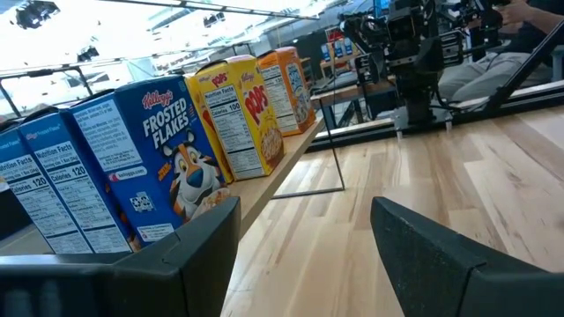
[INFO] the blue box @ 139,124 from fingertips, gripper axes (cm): left: 10.0, up: 1.6, forward: 7.6
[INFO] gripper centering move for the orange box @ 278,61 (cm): left: 1.8, up: 5.0
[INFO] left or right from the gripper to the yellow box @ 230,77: left
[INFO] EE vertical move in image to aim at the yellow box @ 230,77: up
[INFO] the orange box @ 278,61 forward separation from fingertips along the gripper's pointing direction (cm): 32.5
